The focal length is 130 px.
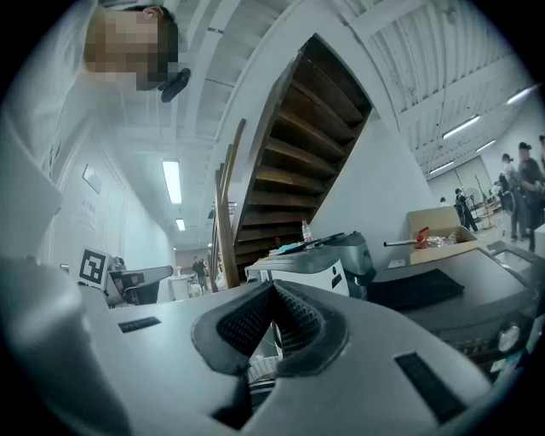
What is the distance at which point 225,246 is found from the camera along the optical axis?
1.462m

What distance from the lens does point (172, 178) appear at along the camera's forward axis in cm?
141.8

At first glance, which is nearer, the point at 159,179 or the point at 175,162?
the point at 175,162

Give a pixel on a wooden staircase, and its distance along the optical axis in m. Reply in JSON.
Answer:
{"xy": [298, 162], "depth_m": 1.250}

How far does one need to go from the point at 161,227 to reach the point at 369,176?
14.165ft

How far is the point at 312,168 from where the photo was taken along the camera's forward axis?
1416 millimetres

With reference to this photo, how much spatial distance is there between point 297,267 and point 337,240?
0.741 meters

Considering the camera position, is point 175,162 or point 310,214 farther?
point 310,214

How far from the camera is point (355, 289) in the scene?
0.971 meters

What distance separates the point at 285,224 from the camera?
2.032m

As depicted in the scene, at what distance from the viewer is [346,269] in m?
1.103

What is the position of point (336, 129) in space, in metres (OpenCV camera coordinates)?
(0.727, -1.011, 1.226)

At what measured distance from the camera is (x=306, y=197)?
1797 millimetres

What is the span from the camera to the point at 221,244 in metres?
1.445

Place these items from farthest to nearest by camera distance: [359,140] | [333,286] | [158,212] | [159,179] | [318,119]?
[158,212] > [159,179] > [359,140] > [318,119] > [333,286]

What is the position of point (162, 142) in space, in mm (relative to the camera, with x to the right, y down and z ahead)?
(-1163, -783, 977)

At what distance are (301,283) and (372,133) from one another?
192.9 centimetres

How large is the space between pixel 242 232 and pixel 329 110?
1.673 metres
